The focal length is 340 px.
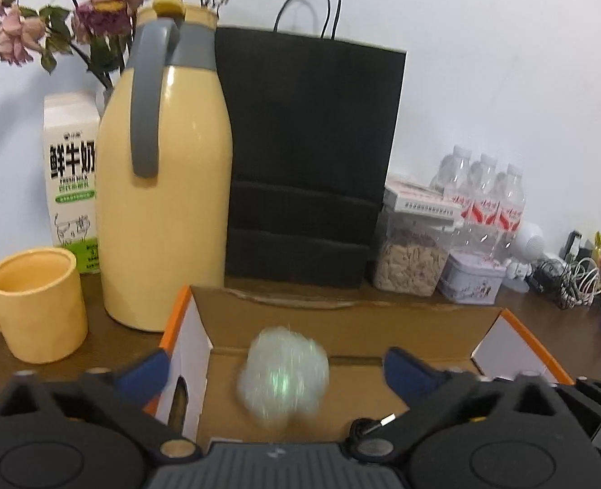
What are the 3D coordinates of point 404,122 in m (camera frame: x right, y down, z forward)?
(0.172, -0.200, 0.510)

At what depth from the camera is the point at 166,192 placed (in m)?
0.262

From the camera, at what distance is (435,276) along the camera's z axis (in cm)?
46.3

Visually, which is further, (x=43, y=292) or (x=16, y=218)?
(x=16, y=218)

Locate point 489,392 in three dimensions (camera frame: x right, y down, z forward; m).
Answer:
(0.057, 0.042, 0.081)

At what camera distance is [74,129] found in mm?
310

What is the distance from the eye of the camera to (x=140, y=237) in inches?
10.61

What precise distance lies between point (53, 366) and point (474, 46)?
73.5 centimetres

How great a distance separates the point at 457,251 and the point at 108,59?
0.578 m

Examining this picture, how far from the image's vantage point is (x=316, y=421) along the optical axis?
24.1 cm

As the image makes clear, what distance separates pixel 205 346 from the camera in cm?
27.8

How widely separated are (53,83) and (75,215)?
29.5 centimetres

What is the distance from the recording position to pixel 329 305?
0.290 m

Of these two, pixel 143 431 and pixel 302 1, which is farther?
pixel 302 1

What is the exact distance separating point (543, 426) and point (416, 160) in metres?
0.533

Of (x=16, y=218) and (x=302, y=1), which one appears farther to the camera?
(x=16, y=218)

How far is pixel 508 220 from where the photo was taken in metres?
0.526

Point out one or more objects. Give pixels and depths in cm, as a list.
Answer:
- flask (167,200): 26.5 cm
- crumpled wrap (283,374): 21.6 cm
- jar (411,259): 45.0 cm
- box (339,322): 29.8 cm
- mug (37,304): 21.0 cm
- black bag (302,168): 41.5 cm
